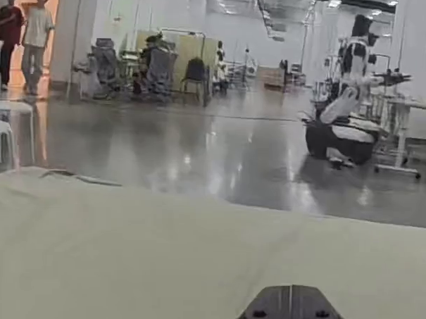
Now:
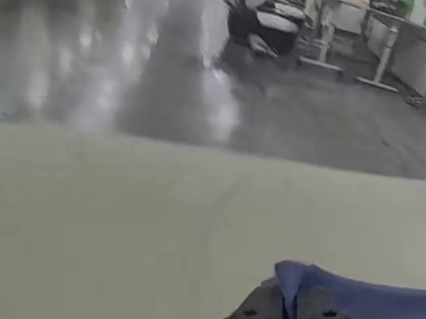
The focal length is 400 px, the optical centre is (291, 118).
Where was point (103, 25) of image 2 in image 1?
[189, 147]
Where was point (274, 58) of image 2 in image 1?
[353, 167]
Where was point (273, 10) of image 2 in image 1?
[348, 124]
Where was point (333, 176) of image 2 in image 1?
[391, 229]
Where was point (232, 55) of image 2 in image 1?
[312, 168]
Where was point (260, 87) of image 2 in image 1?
[339, 192]
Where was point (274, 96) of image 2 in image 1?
[354, 198]
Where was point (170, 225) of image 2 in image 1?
[234, 253]
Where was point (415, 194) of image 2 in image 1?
out of view
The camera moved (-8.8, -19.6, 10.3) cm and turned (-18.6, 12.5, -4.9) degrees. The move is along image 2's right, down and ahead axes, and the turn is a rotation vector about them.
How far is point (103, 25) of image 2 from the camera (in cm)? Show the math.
Match in image 1: (189, 147)
Lens distortion: too large to triangulate
Estimated depth: about 350.2 cm
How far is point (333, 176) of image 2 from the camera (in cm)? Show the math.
Match in image 1: (391, 229)
Lens distortion: too large to triangulate
Estimated depth: about 105.1 cm
